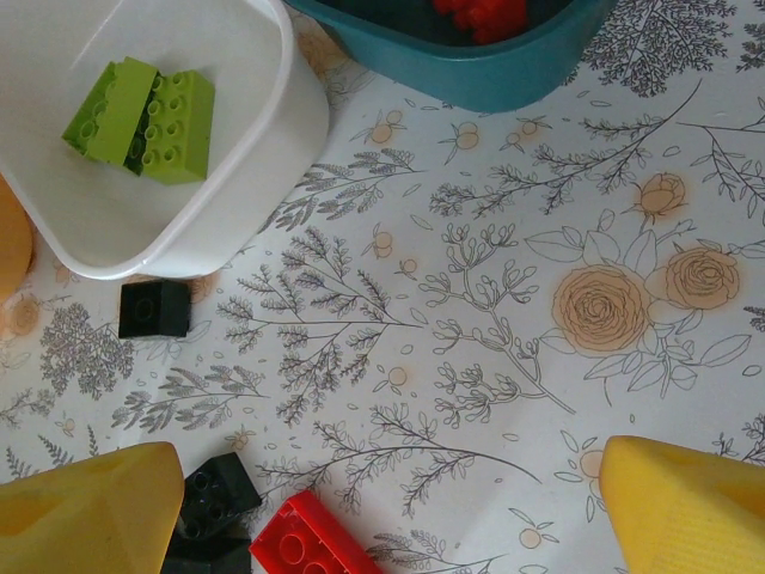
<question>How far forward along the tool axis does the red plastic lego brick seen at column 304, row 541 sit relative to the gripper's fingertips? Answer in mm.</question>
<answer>70</answer>
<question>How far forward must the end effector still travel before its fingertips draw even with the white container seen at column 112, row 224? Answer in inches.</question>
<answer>7.9</answer>
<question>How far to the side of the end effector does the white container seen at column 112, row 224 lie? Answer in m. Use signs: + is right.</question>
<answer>-0.164</answer>
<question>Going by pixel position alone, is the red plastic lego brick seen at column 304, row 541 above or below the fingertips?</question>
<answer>below</answer>
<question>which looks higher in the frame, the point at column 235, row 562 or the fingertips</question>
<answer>the fingertips</answer>
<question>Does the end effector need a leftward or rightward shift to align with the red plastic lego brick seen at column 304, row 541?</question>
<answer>left</answer>
